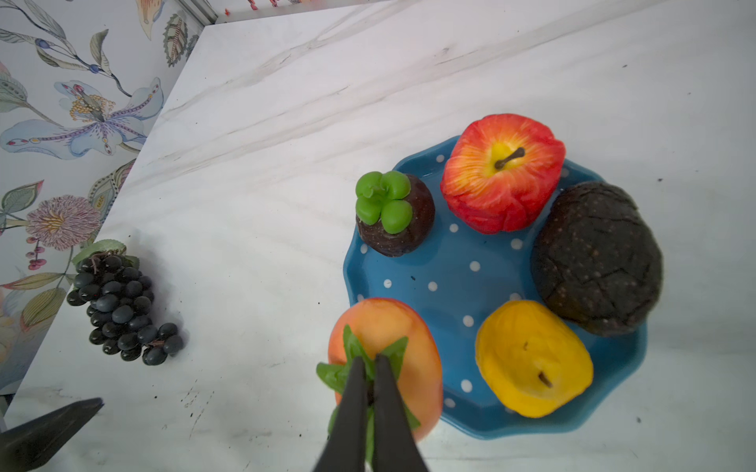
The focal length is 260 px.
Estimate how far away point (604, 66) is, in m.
0.216
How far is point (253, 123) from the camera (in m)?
0.372
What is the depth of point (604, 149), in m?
0.199
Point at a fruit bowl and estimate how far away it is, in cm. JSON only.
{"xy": [450, 278], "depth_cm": 20.6}
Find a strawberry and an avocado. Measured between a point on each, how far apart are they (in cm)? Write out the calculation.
Strawberry: at (388, 327), depth ~ 10.7 cm
Avocado: at (597, 258), depth ~ 13.0 cm
Difference across the image ~ 10.7 cm
Depth difference = 13.0 - 10.7 = 2.3 cm
Distance = sqrt(difference across the image**2 + depth difference**2) = sqrt(10.7**2 + 2.3**2) = 10.9 cm
